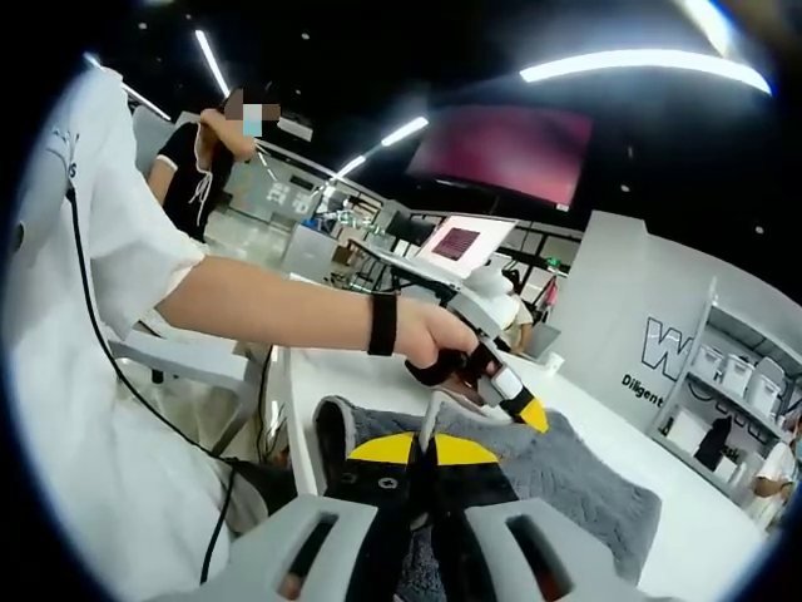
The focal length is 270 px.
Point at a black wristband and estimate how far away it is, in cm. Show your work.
Pixel: (385, 304)
Edges: (381, 355), (385, 294)
Size in pixels = sqrt((385 - 381)^2 + (355 - 294)^2) = 61 px
Physical size: about 5.5 cm
Distance = focal length * physical size / size in pixels = 270 * 5.5 / 61 = 24.3 cm
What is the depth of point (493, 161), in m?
0.651
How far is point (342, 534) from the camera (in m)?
0.045
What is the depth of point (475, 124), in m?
0.702
